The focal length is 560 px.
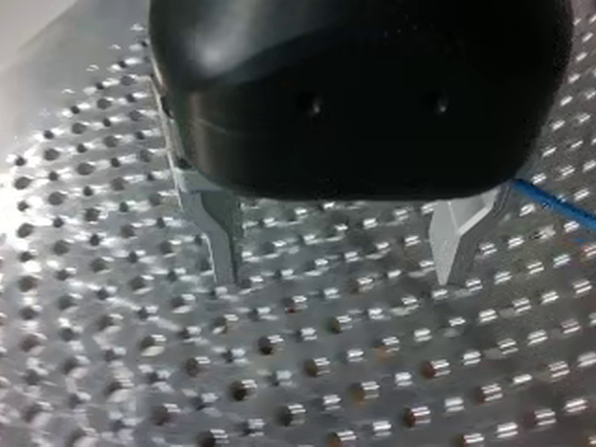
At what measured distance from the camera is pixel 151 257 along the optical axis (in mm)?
242

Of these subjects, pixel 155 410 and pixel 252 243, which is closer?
pixel 155 410

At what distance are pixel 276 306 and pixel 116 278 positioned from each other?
68 millimetres

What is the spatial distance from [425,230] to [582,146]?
0.10 metres

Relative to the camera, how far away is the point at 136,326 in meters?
0.22

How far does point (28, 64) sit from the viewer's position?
12.33 inches

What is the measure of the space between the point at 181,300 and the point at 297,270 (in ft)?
0.16

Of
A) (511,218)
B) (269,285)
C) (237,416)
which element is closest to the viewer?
(237,416)

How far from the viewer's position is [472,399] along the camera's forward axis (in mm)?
208

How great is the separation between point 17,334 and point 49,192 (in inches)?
2.77

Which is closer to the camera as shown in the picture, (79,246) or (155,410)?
(155,410)

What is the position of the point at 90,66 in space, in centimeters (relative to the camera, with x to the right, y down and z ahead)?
(-11.3, -8.6, 31.3)

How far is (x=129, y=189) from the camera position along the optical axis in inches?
10.34

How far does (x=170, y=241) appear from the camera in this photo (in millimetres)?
247

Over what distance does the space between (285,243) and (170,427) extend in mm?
88

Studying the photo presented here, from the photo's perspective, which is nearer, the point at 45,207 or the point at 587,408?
the point at 587,408

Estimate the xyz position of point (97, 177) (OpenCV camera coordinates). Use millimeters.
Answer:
(-94, -21, 267)

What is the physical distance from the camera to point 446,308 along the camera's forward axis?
0.23 m

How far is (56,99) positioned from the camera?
0.973ft

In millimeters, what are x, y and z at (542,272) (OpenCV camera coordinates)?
(103, 21, 239)

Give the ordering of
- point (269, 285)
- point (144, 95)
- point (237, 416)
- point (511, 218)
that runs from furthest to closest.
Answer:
point (144, 95) > point (511, 218) > point (269, 285) > point (237, 416)

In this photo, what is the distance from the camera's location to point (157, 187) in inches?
10.38

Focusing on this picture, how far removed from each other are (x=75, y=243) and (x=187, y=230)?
1.88 inches
